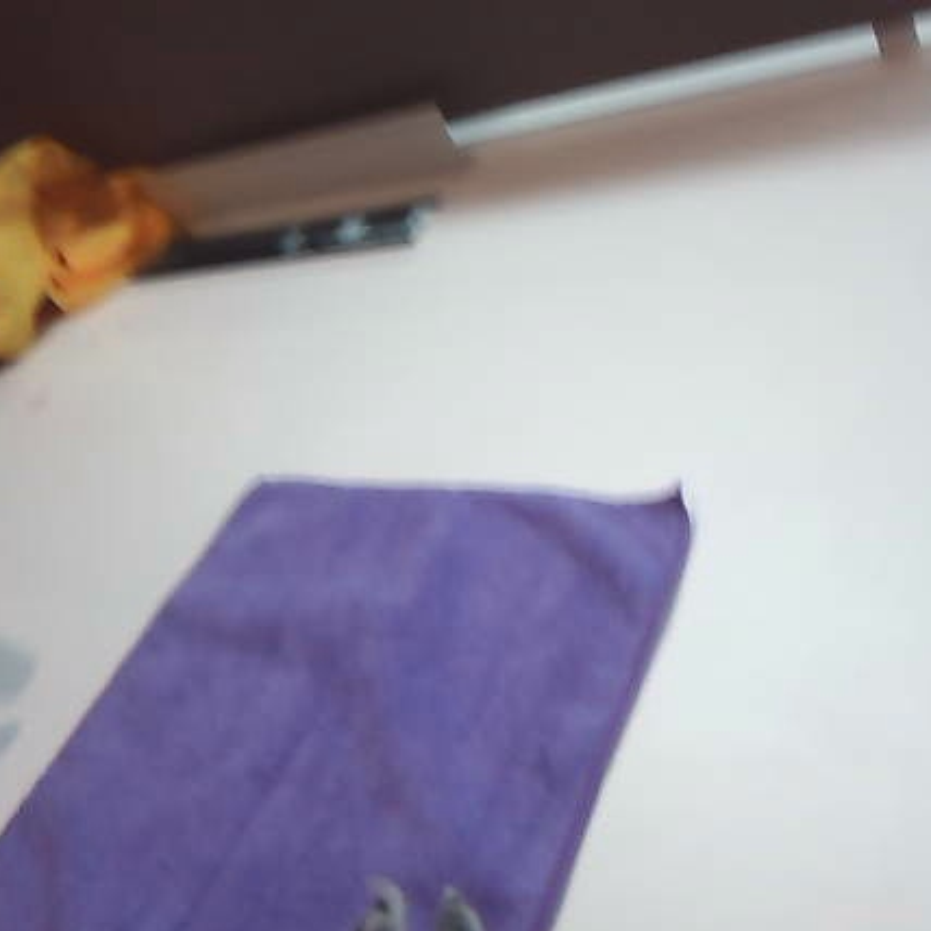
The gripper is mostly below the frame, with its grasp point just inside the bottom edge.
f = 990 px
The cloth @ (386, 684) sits thirteen inches from the gripper's fingertips.
